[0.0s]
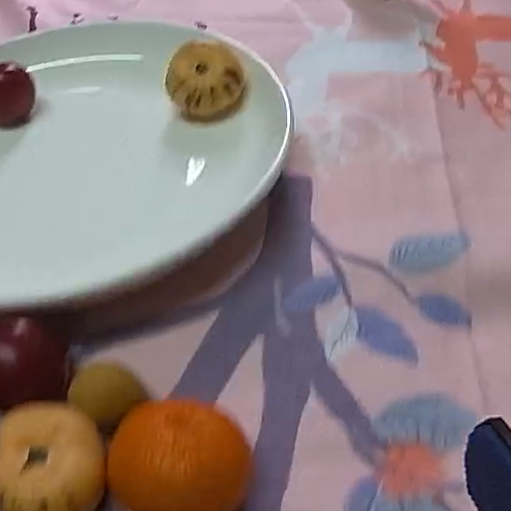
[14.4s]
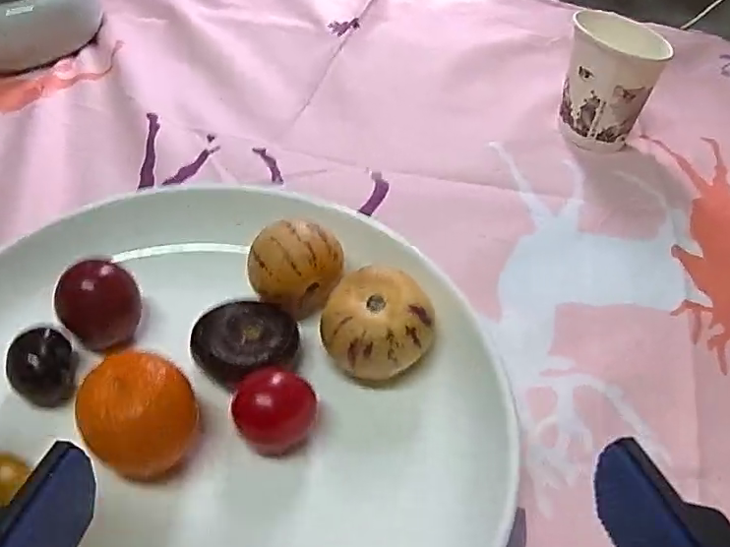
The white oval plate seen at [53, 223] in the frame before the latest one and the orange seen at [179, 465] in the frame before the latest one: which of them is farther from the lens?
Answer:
white oval plate
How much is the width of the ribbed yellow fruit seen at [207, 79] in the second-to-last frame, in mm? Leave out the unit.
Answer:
49
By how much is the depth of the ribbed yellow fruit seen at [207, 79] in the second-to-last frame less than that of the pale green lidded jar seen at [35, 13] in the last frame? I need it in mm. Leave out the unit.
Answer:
129
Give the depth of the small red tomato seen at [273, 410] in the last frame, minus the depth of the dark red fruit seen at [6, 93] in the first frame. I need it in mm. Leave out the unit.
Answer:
-112
